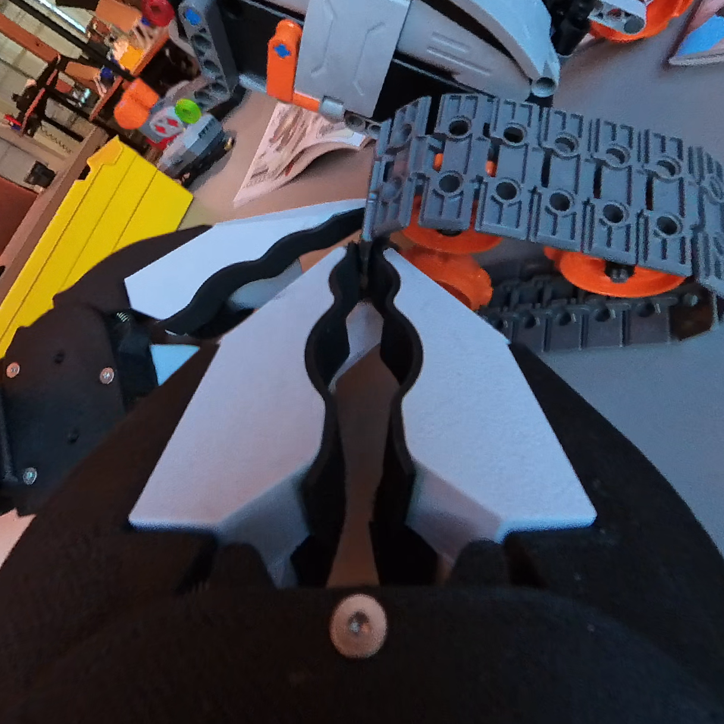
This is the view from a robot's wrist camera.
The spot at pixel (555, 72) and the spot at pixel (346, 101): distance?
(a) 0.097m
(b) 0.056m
b
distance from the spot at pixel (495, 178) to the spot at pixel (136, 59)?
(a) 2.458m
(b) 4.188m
b
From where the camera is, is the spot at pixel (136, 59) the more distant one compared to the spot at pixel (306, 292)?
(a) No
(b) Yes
b
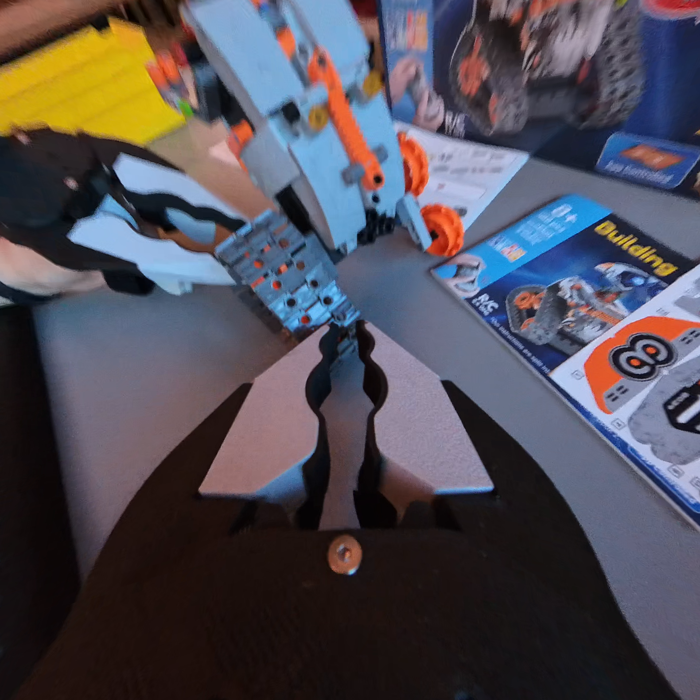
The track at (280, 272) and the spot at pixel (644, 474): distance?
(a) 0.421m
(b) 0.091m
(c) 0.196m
c
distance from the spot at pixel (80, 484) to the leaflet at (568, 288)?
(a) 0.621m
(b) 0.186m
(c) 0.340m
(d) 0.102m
c
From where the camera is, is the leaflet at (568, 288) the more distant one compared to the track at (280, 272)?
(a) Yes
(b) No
a
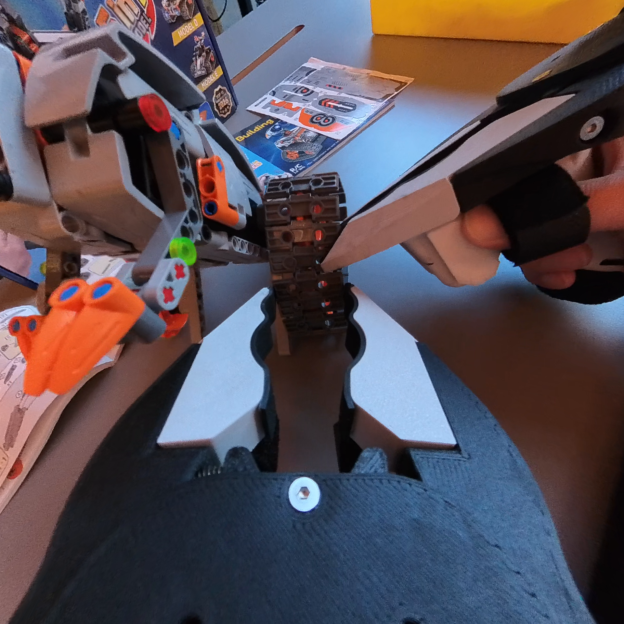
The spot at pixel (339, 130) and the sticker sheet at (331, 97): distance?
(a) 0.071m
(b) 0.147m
a
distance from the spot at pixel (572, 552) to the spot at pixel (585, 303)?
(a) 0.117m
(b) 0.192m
a
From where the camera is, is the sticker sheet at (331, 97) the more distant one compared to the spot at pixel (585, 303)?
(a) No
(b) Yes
b
